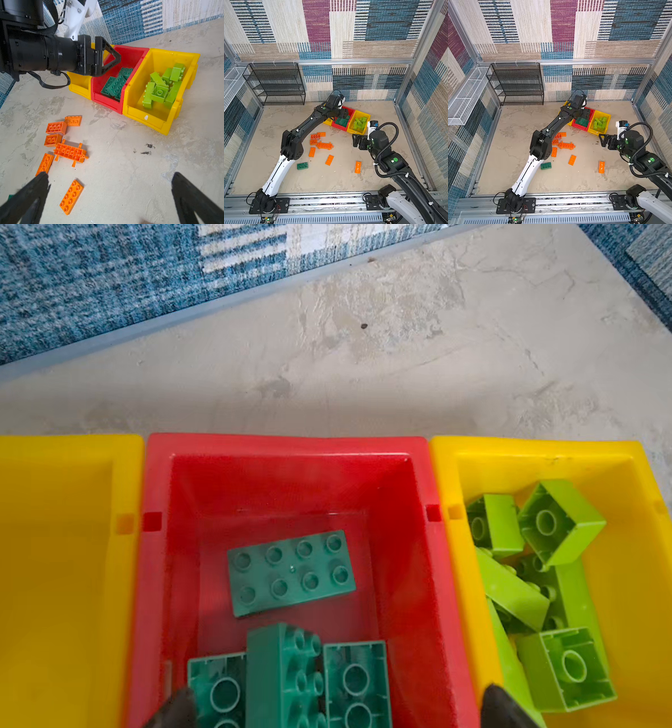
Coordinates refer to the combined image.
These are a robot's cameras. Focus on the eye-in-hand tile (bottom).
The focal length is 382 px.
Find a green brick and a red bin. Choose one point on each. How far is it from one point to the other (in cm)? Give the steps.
Green brick: at (282, 716), depth: about 15.2 cm
Red bin: at (285, 486), depth: about 18.5 cm
Difference across the image: about 8.6 cm
Depth difference = 18.5 - 15.2 = 3.3 cm
Distance = sqrt(difference across the image^2 + depth difference^2) = sqrt(8.6^2 + 3.3^2) = 9.2 cm
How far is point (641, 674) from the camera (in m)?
0.19
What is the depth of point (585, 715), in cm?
22.1
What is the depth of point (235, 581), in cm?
19.2
